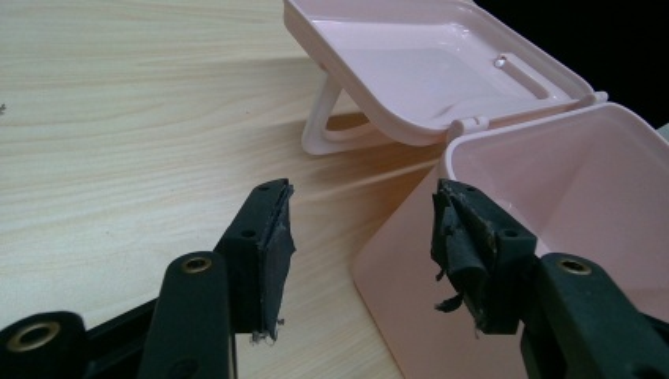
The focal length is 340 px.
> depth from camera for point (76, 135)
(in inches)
9.2 in
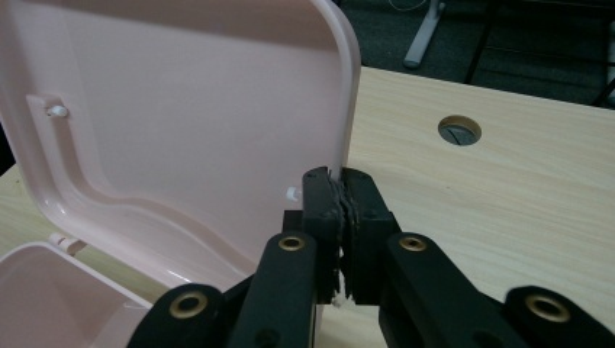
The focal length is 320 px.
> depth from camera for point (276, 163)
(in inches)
6.3 in
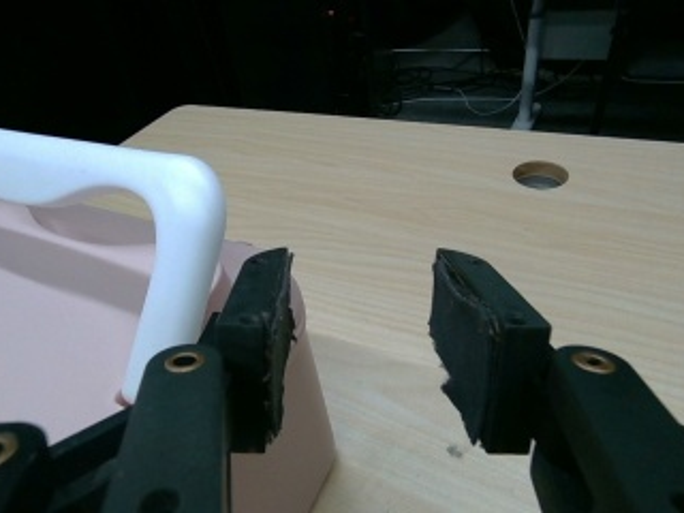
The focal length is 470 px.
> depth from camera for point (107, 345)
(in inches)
6.3 in
